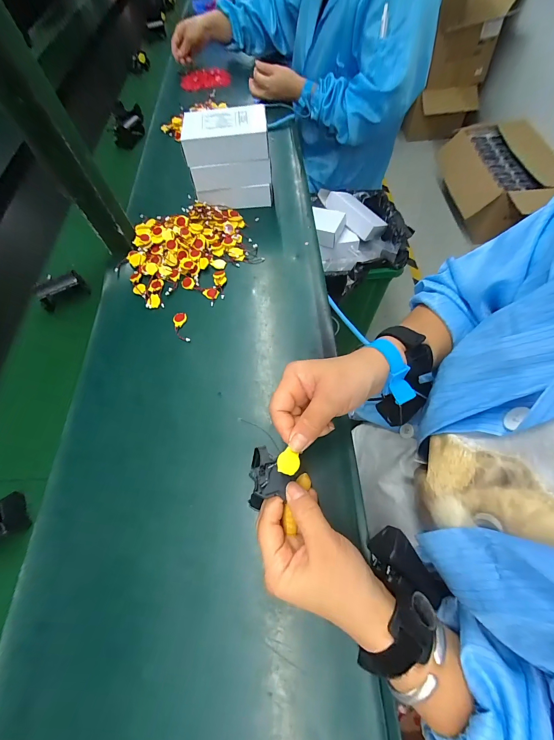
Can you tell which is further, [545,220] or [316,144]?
[316,144]

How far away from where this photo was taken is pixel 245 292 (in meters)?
0.476

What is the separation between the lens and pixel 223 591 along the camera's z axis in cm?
29.4

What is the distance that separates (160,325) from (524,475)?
1.463ft

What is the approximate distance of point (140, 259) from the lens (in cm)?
50.0

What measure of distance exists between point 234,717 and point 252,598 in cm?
8.1

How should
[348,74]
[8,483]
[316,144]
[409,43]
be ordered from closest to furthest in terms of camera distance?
1. [8,483]
2. [409,43]
3. [348,74]
4. [316,144]

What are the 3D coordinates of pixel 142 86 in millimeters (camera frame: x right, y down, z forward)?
(-475, -995, 1054)

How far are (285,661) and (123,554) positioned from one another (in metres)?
0.186

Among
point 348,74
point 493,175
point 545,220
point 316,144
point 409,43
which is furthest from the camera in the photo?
point 493,175

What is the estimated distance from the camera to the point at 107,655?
27.8 cm

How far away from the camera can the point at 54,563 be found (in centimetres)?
31.0

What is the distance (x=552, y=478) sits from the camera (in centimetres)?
19.8

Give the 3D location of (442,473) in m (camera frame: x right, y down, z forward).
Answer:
(0.140, 0.087, 0.254)

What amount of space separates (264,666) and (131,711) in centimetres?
12.2

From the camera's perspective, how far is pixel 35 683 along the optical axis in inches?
10.64

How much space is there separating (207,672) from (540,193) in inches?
72.07

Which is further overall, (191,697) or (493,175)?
(493,175)

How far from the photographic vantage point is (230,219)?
1.794ft

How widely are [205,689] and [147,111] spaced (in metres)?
1.577

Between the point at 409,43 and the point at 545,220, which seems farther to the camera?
the point at 409,43

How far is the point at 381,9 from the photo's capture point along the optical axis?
1.987 ft

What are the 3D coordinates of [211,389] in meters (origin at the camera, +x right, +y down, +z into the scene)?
(-0.086, 0.026, 0.394)
